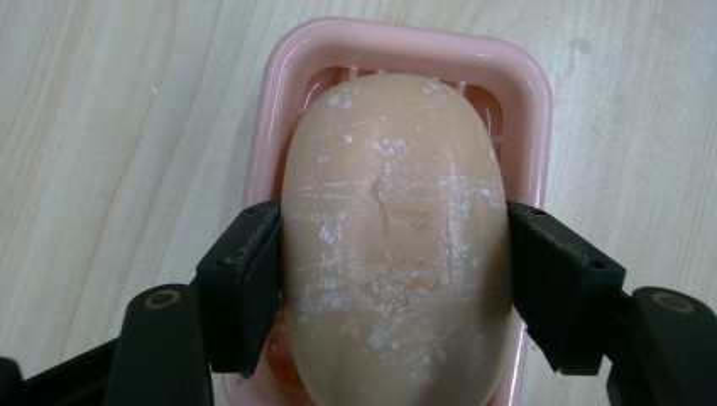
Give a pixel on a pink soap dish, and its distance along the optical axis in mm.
x=406, y=41, 112 millimetres

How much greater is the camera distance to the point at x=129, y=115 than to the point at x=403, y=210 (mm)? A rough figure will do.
64

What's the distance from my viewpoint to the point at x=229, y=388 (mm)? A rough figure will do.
99

